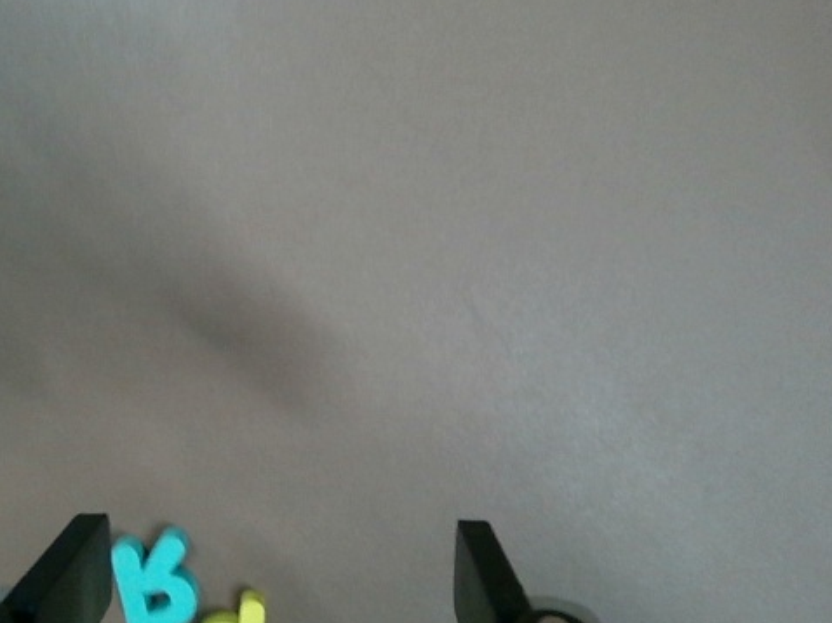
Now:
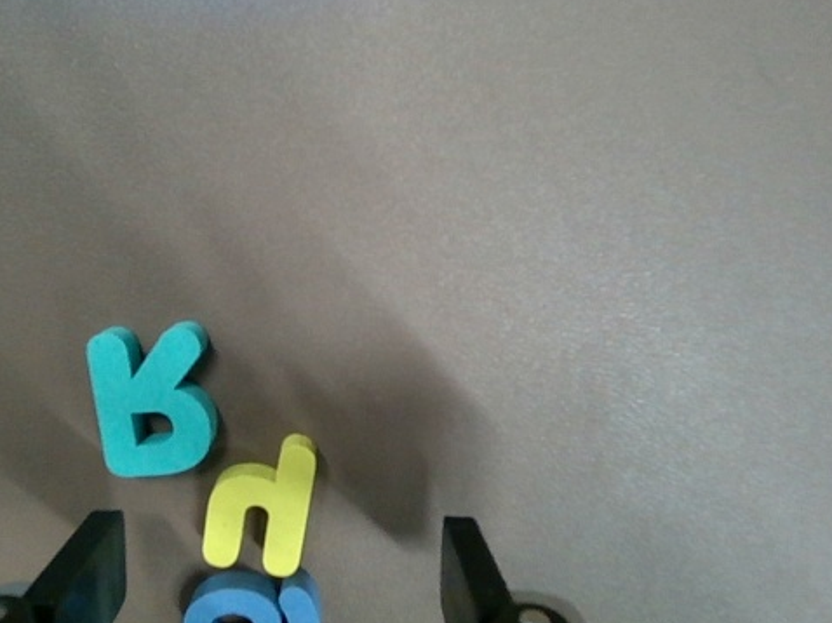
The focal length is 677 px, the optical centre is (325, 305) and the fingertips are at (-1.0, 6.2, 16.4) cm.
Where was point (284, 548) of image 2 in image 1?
out of view
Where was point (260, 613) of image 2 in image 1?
out of view
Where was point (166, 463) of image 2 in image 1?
out of view
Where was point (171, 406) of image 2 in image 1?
[168, 585]
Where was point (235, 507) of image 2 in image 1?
out of view
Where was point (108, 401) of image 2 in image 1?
[127, 587]
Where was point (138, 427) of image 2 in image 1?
[148, 602]
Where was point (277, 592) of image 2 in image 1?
out of view
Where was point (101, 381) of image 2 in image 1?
[122, 576]
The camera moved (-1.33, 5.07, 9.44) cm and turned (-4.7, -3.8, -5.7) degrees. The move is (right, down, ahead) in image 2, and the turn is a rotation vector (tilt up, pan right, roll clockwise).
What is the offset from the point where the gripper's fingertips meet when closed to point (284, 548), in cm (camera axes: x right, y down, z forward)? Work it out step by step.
In image 1: out of view, so can't triangulate
Depth by eye ≈ 15.4 cm
Right of the camera = (x − centre x) × depth ÷ focal length = (284 − 325) × 15.4 ÷ 677 = -0.9 cm
Down from the camera = (y − centre y) × depth ÷ focal length = (548 − 305) × 15.4 ÷ 677 = 5.5 cm
From the fingertips = (right, down, depth) − fingertips = (-0.9, 5.5, 15.4) − (-1.0, 6.2, 16.4) = (0.1, -0.7, -1.0) cm
Is that point where the fingertips would close? yes
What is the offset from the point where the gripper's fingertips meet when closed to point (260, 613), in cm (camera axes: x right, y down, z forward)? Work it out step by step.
In image 1: out of view, so can't triangulate
Depth by eye ≈ 15.9 cm
Right of the camera = (x − centre x) × depth ÷ focal length = (260 − 325) × 15.9 ÷ 677 = -1.5 cm
Down from the camera = (y − centre y) × depth ÷ focal length = (613 − 305) × 15.9 ÷ 677 = 7.2 cm
From the fingertips = (right, down, depth) − fingertips = (-1.5, 7.2, 15.9) − (-1.0, 6.2, 16.4) = (-0.5, 1.0, -0.5) cm
Is that point where the fingertips would close? maybe
